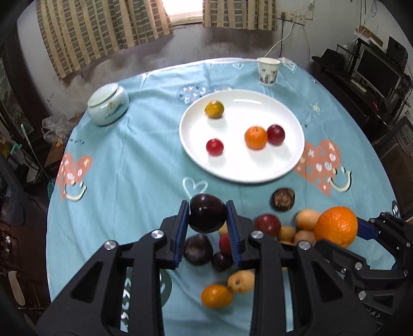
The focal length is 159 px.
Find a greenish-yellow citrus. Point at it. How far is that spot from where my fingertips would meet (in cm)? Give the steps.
Where the fingertips would meet: at (206, 205), depth ~ 13.1 cm
Greenish-yellow citrus: at (214, 109), depth ~ 32.7 cm
Ahead = object depth - fingertip depth = 32.7 - 13.1 = 19.6 cm
Right of the fingertips ~ 1.8 cm
Down from the fingertips ~ -15.1 cm
Straight-line distance = sqrt(ahead**2 + right**2 + down**2) = sqrt(19.6**2 + 1.8**2 + (-15.1)**2) = 24.8 cm
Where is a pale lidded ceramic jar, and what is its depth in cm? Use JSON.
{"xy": [108, 106], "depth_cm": 34.4}
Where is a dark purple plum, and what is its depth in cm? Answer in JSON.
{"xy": [207, 216], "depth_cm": 10.8}
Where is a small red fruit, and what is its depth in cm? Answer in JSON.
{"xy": [215, 147], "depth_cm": 27.5}
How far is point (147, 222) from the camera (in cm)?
23.8
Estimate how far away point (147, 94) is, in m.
0.439
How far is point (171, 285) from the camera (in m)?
0.180
